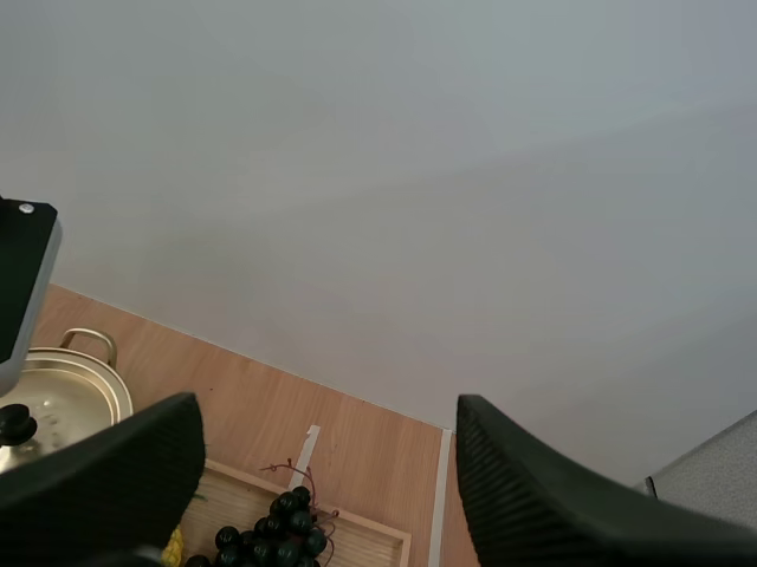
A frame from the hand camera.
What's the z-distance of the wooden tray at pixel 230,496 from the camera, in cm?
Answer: 45.4 centimetres
